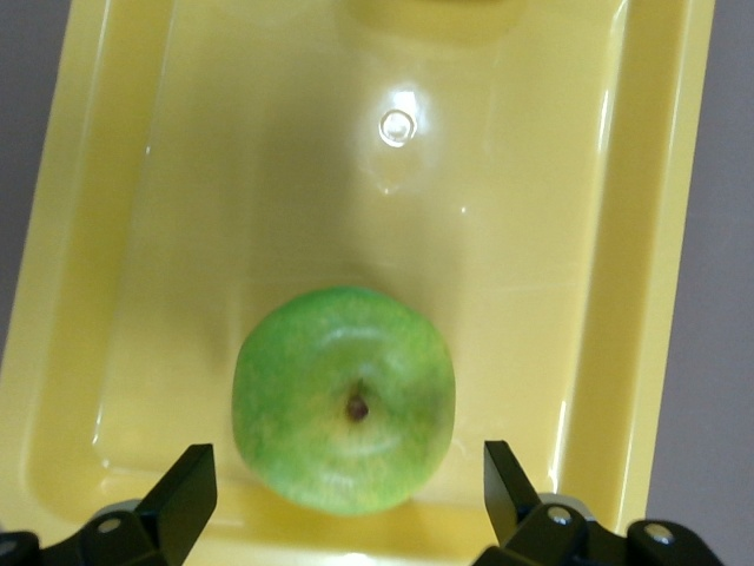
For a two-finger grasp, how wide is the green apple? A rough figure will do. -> 71 mm
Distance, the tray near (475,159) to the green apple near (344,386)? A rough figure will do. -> 132 mm
